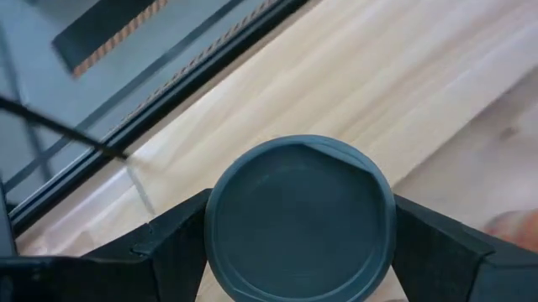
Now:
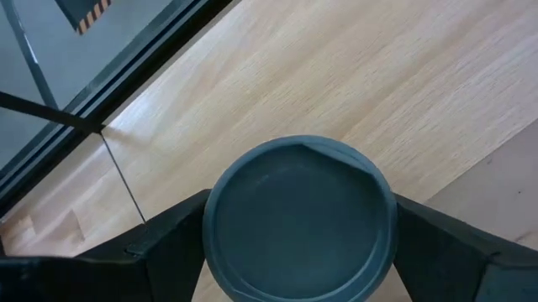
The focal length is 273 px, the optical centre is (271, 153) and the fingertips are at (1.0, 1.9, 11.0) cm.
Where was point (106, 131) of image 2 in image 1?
[129, 160]
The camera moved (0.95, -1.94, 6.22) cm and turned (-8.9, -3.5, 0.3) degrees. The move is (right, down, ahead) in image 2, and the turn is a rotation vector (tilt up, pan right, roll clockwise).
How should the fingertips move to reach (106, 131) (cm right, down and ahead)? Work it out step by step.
In image 1: (129, 160)
Lens distortion: small
With the camera's turn undone = (129, 160) rotated by (8.9, 3.5, -0.3) degrees = (149, 118)
Parallax in x = 149 − 106 = 43 px
Pixels from centre = 149 − 271 = -122 px
Depth = (focal length × move right − pixels from centre × move ahead) / parallax = (273 × 0.95 − (-122) × 6.22) / 43 = (259.35 − (-758.84)) / 43 = 1018.19 / 43 = 23.7 cm
Right of the camera ≈ -14.5 cm
Down from the camera ≈ -2.0 cm
From the fingertips = (right, down, depth) − fingertips = (-14.5, -2.0, 23.7) − (1.0, 1.9, 11.0) = (-15.5, -3.9, 12.7) cm
Between the fingers? no
